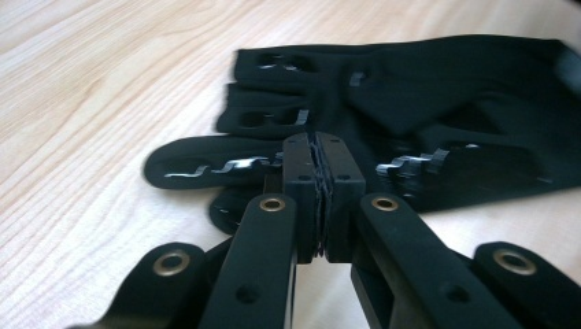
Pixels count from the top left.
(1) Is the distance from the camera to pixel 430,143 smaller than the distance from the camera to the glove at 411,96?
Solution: Yep.
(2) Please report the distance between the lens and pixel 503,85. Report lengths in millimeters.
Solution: 151 mm.
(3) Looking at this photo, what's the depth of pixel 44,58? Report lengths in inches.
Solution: 6.5 in.
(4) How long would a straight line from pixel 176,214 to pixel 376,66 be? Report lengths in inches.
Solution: 5.0 in.
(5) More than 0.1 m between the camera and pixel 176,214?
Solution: Yep.
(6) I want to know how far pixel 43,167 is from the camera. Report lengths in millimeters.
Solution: 138 mm.
